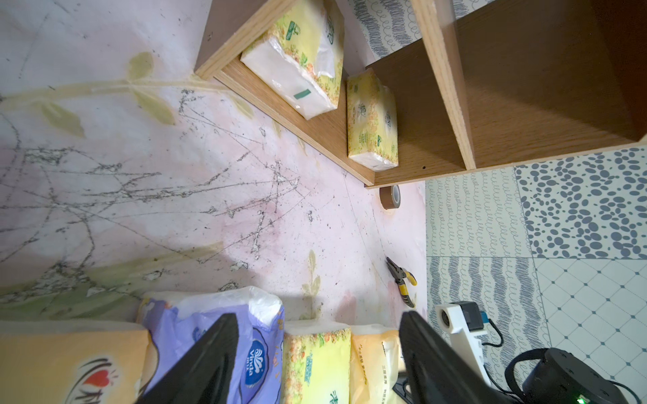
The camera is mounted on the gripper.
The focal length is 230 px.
Measured from the fingertips, the tape roll is forty centimetres away.
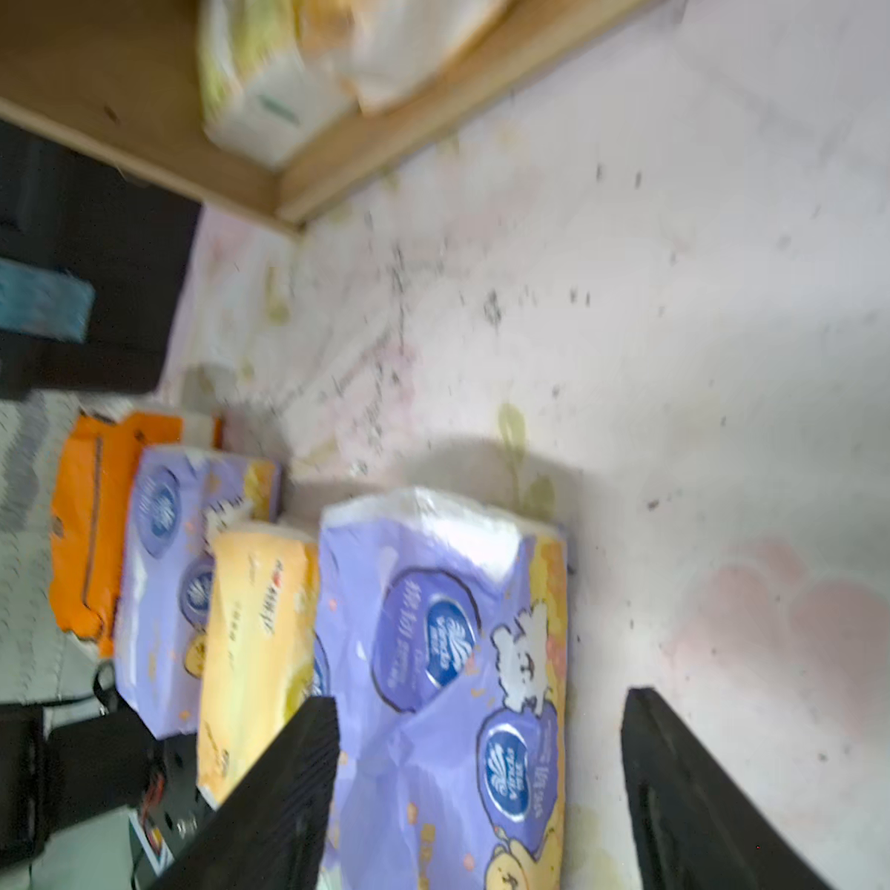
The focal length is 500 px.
Measured from the fingertips, the orange pack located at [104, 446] is thirty-three centimetres away.
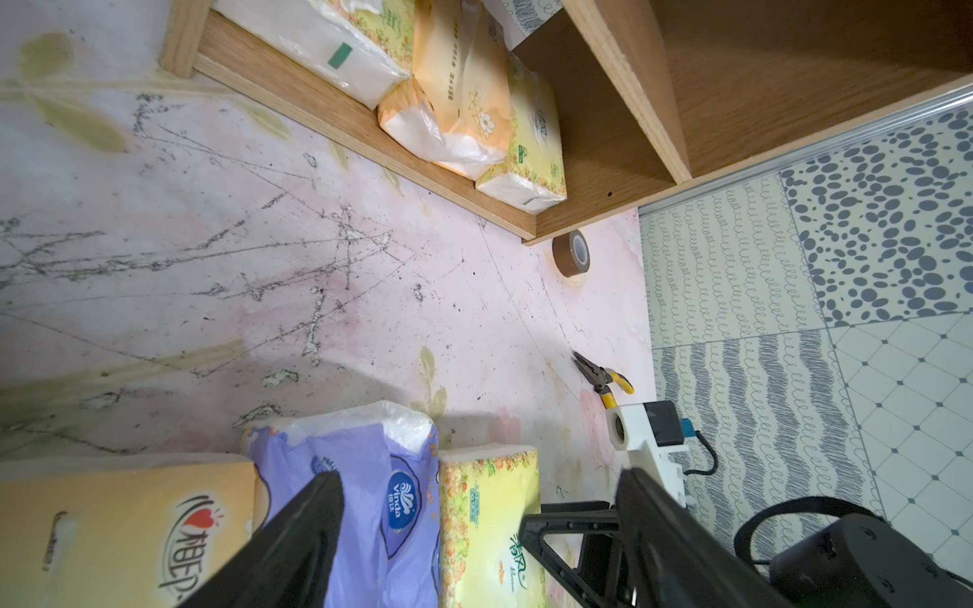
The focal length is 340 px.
Measured from the fingertips, the tape roll located at [572, 258] is thirty-seven centimetres away.
